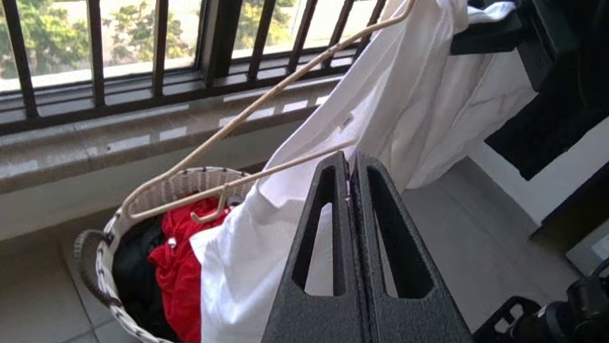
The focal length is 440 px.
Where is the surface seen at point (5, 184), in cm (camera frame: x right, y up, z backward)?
(-64.3, -2.9, -94.1)

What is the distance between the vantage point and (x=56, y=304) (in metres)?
1.092

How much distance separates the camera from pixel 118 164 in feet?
3.588

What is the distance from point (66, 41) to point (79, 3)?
92 mm

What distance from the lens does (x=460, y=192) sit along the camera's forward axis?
190.3 centimetres

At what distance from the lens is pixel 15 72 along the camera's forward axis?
0.966 m

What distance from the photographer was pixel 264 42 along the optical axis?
4.238 ft

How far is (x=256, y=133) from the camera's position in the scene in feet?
4.434

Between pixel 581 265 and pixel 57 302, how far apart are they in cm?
182.3

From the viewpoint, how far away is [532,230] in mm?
1858

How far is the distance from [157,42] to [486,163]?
4.860 feet

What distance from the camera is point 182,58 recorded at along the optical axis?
119.6 centimetres

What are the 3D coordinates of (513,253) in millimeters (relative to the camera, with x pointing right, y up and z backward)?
(850, -334, -1750)

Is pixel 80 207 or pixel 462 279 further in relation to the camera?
pixel 462 279

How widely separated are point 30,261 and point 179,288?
0.604 metres

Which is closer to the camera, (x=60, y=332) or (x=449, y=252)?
(x=60, y=332)

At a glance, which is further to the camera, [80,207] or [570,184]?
[570,184]
